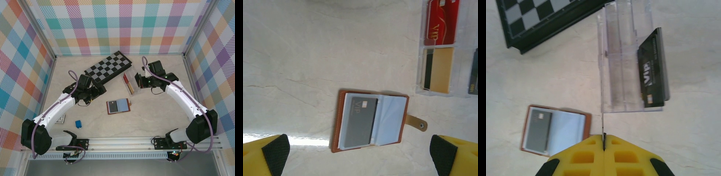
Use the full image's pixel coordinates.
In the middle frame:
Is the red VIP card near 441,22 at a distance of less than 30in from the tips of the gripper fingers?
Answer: yes
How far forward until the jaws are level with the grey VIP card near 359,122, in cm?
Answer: 12.6cm
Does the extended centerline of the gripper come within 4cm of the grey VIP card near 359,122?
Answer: no
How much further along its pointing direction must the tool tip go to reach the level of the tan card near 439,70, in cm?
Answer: 20.4cm
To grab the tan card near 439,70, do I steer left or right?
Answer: right
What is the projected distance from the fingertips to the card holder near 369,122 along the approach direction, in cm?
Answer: 13.4cm
